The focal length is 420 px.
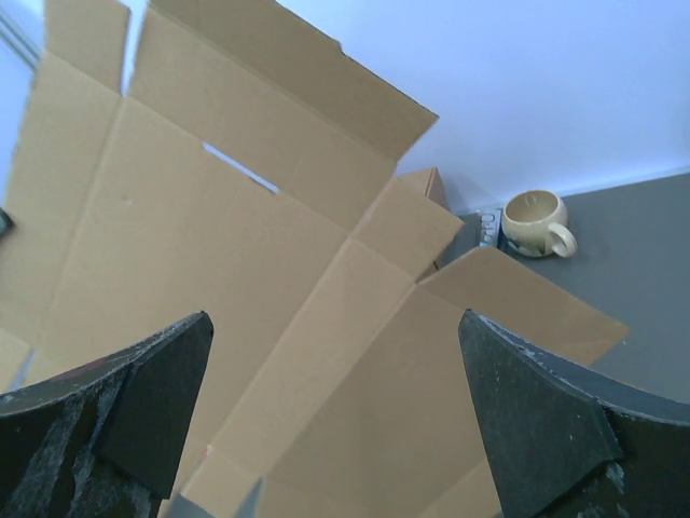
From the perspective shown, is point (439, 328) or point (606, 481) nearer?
point (606, 481)

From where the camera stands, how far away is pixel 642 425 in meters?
0.06

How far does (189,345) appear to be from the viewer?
128 millimetres

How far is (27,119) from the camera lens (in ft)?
0.97

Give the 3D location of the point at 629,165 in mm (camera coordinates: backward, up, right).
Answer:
(-728, 169, 495)

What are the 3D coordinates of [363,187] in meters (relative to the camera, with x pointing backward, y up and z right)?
(-0.286, 0.051, 0.013)

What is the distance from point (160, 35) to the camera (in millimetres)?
258

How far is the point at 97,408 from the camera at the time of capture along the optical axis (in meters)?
0.08

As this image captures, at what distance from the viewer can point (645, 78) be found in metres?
0.63

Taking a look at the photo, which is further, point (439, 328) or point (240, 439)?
point (240, 439)

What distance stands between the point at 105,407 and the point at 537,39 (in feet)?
2.42

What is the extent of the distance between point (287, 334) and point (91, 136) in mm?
204

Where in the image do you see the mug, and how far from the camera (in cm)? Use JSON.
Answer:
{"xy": [536, 223], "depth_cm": 64.3}

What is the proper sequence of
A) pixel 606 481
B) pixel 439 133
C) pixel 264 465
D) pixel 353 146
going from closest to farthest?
pixel 606 481 → pixel 353 146 → pixel 264 465 → pixel 439 133

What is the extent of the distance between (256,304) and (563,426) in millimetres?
278

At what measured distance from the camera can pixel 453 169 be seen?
0.83 m

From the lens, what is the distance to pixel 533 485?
0.308 feet

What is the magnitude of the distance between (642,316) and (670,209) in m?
0.21
